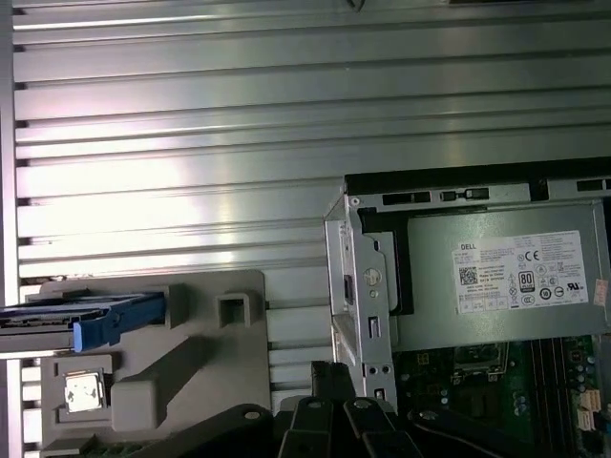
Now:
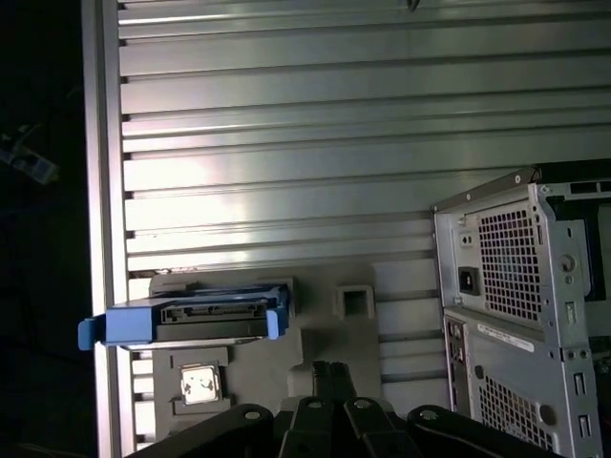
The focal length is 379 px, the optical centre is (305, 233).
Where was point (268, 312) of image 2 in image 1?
[74, 324]
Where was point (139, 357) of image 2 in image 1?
[31, 364]
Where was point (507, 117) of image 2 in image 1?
[404, 123]
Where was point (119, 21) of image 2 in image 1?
[15, 26]
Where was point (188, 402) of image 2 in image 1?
[71, 409]
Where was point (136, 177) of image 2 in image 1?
[30, 184]
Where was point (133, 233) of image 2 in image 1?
[28, 239]
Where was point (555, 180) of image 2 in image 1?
[366, 192]
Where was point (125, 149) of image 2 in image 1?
[19, 156]
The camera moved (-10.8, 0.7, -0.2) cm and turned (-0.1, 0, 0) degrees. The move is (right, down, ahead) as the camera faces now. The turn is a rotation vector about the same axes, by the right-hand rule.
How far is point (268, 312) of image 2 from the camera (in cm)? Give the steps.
In image 1: (74, 324)
Lens distortion: small
Without the rotation = (74, 324) rotated by (0.1, 0, 0) degrees = (74, 323)
Disparity in x = 74 − 268 = -194 px
Pixels from centre = 74 − 305 = -231 px
Depth = (focal length × move right − pixels from centre × move ahead) ÷ disparity = (379 × (-10.8) − (-231) × (-0.2)) ÷ (-194) = (-4093.2 − 46.2) ÷ (-194) = -4139.4 ÷ (-194) = 21.3 cm
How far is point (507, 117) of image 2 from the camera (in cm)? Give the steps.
In image 1: (404, 123)
Lens distortion: small
Without the rotation = (404, 123) rotated by (0.1, 0, 0) degrees = (404, 122)
Disparity in x = 404 − 507 = -103 px
Pixels from centre = 404 − 305 = 99 px
Depth = (focal length × move right − pixels from centre × move ahead) ÷ disparity = (379 × (-10.8) − 99 × (-0.2)) ÷ (-103) = (-4093.2 − (-19.8)) ÷ (-103) = -4073.4 ÷ (-103) = 39.5 cm
